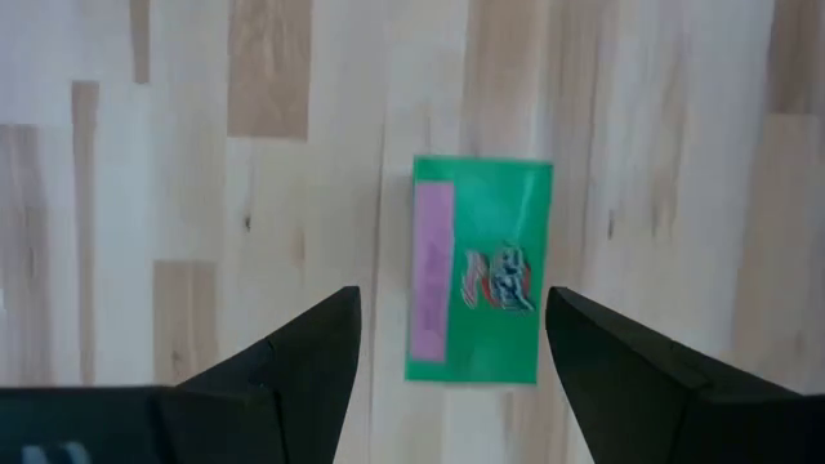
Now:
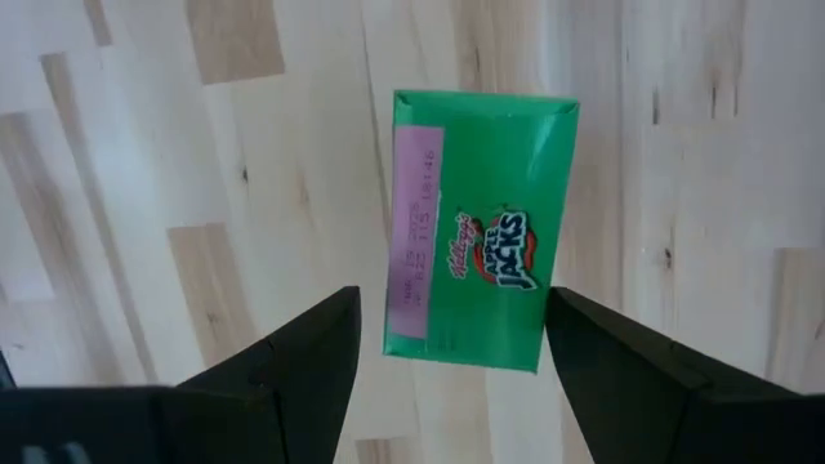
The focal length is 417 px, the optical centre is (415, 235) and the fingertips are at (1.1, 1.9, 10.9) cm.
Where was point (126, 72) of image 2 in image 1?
[155, 111]
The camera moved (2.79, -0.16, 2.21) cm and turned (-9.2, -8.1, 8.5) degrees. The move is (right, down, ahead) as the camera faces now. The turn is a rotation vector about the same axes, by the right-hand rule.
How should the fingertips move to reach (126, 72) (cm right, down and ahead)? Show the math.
Match in image 1: (155, 111)
Lens distortion: small
Without the rotation = (155, 111) rotated by (9.2, 8.1, -8.5) degrees = (200, 83)
Shift in x = 200 - 126 = 74 px
Pixels from centre = 200 - 415 = -215 px
Depth = (focal length * move right - pixels from centre * move ahead) / shift = (417 * 2.79 - (-215) * 2.21) / 74 = (1163.43 - (-475.15)) / 74 = 1638.58 / 74 = 22.1 cm
Right of the camera ≈ -15.5 cm
Down from the camera ≈ -8.8 cm
From the fingertips = (right, down, depth) - fingertips = (-15.5, -8.8, 22.1) - (1.1, 1.9, 10.9) = (-16.6, -10.7, 11.2) cm
Is that point where the fingertips would close? no
